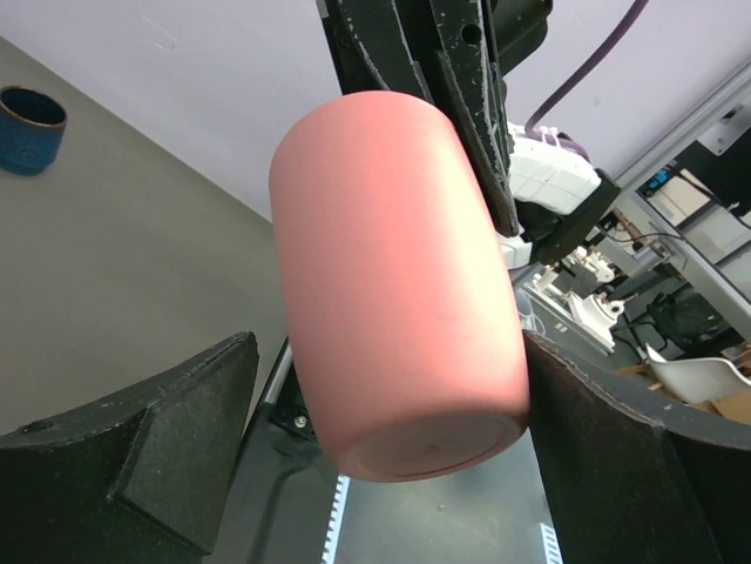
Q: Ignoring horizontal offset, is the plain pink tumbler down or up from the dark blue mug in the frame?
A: down
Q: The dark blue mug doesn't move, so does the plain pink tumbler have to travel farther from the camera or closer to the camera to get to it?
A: farther
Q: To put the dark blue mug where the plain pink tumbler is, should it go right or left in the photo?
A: right
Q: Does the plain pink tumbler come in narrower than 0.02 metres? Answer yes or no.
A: No
